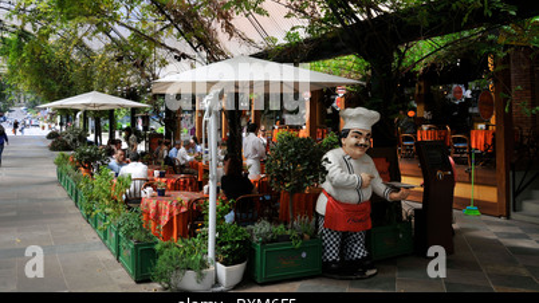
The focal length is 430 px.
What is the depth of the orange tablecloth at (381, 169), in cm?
546.9
